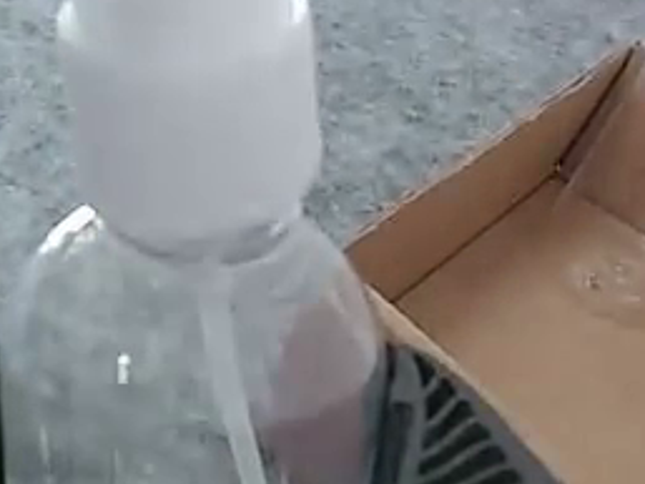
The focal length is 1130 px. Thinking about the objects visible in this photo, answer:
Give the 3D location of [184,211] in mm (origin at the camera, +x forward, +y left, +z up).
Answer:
(94, 12, 2)

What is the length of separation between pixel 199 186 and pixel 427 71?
318 mm

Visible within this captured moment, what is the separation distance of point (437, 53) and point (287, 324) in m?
0.31

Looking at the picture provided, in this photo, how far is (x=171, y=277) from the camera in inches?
4.05

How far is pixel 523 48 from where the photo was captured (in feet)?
1.42

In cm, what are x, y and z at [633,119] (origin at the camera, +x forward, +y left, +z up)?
(35.3, -9.3, 3.7)

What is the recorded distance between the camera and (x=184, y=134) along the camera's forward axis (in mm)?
90

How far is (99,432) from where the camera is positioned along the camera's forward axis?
11.1cm

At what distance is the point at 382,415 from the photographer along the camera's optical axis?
120 millimetres

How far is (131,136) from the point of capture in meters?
0.09

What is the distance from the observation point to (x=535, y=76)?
42.4 cm

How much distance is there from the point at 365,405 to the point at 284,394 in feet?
0.03

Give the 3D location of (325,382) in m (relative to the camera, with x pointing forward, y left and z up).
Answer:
(0.114, 0.000, -0.014)

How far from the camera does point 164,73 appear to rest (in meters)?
0.09

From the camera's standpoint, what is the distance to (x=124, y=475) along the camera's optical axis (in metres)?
0.11
